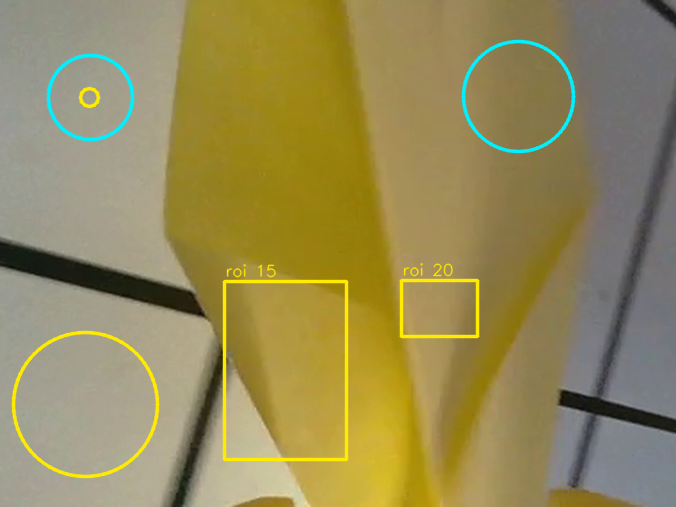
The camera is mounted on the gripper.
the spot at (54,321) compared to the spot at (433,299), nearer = spot at (54,321)
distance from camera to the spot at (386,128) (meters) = 0.13
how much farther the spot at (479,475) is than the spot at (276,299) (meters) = 0.03
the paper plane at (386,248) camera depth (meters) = 0.13
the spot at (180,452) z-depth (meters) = 0.12
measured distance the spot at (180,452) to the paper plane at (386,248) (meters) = 0.05
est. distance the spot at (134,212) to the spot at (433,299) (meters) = 0.06
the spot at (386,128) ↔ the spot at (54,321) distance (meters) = 0.06
